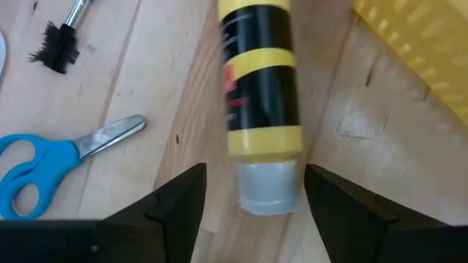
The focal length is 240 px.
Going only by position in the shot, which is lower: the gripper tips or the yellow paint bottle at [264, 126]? The gripper tips.
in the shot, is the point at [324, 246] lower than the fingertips Yes.
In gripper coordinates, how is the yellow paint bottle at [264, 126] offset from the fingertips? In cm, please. 0.1 cm right, 2.6 cm up and 0.9 cm back.
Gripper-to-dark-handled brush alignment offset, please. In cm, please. 12.3 cm left and 5.0 cm up.
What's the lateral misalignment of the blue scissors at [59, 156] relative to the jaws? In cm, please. 11.7 cm left.
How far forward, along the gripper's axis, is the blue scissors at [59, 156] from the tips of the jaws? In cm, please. 3.3 cm.
